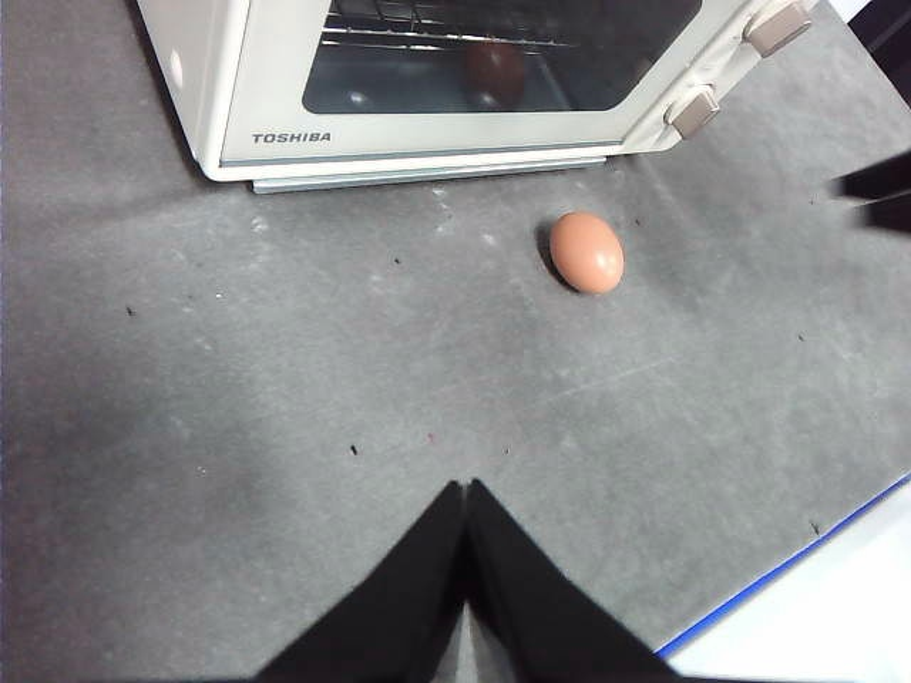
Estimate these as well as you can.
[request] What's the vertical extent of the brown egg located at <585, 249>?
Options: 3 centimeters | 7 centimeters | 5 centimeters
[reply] 3 centimeters
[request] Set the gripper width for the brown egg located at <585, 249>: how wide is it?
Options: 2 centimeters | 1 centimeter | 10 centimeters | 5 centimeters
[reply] 5 centimeters
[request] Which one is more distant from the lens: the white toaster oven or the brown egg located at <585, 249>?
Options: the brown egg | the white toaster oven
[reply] the brown egg
